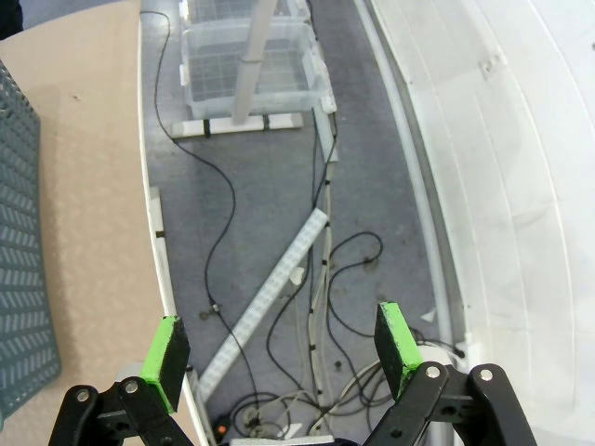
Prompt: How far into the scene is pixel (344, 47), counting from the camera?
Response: Approximately 144 cm.

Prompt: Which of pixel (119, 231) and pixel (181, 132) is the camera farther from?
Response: Pixel (181, 132) is more distant.

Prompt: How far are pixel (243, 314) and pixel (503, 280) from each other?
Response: ~93 cm

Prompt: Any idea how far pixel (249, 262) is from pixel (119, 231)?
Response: The distance is about 92 cm.

